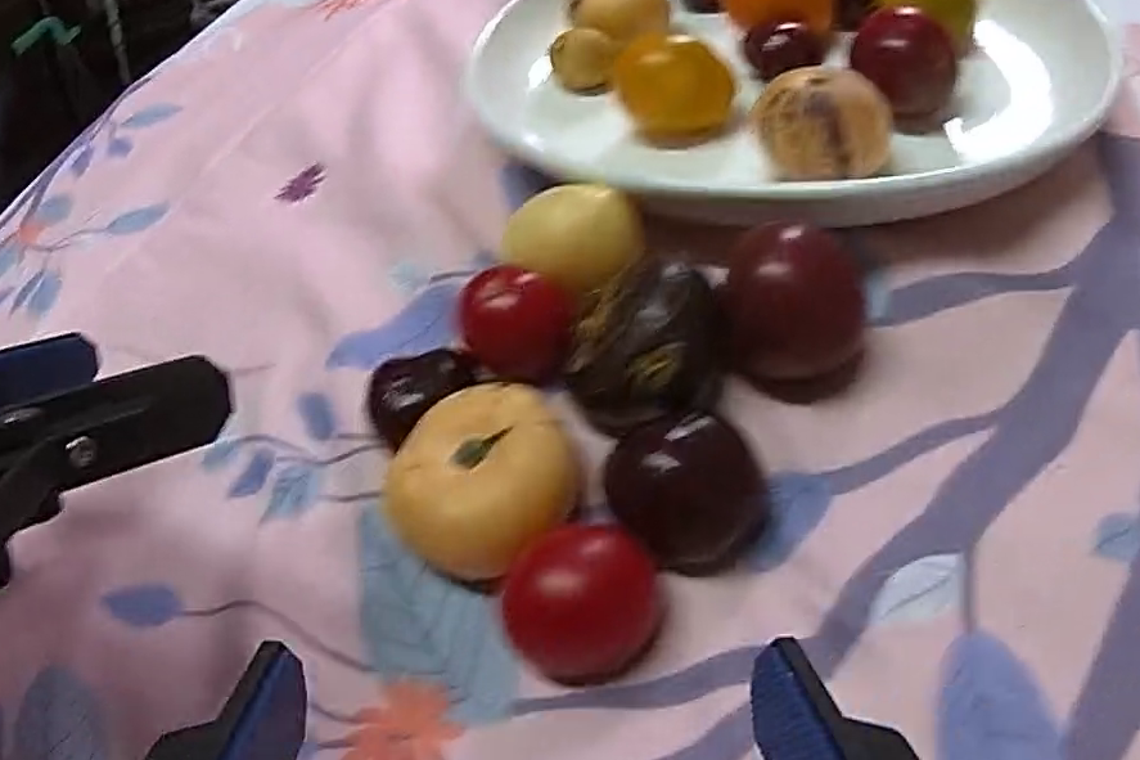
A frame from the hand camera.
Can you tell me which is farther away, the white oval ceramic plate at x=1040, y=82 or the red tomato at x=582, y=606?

white oval ceramic plate

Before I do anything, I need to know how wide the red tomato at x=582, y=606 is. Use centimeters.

3.2

